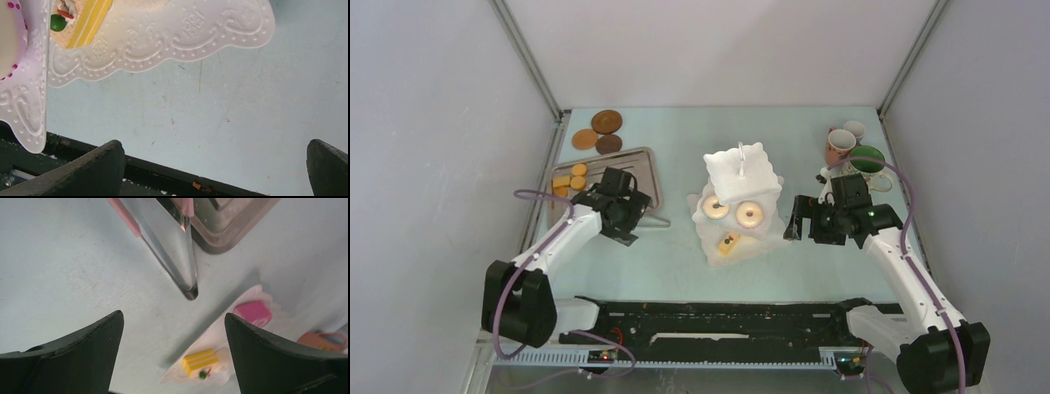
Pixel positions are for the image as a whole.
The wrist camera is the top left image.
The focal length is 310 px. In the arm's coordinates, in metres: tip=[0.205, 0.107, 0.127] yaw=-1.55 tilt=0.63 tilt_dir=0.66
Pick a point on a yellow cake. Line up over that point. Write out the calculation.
Yellow cake: pixel (82, 9)
Going straight down, the gripper lands at: (276, 74)
Error right in the image ~ -0.153 m
Error up in the image ~ 0.051 m
Image right, in the arm's axes = (cos(yaw), sin(yaw)) = (cos(-1.55), sin(-1.55)) = (0.021, -1.000)
Image up, in the arm's axes = (-sin(yaw), cos(yaw)) = (1.000, 0.021)
Move = error right * image right + error up * image up = -0.153 * (0.021, -1.000) + 0.051 * (1.000, 0.021) = (0.048, 0.154) m
Goal = tip + move = (0.205, 0.107) + (0.048, 0.154) = (0.253, 0.261) m
Length of the move = sqrt(0.048**2 + 0.154**2) = 0.161 m
Already lined up (within 0.02 m)? 0.161 >= 0.02, so no
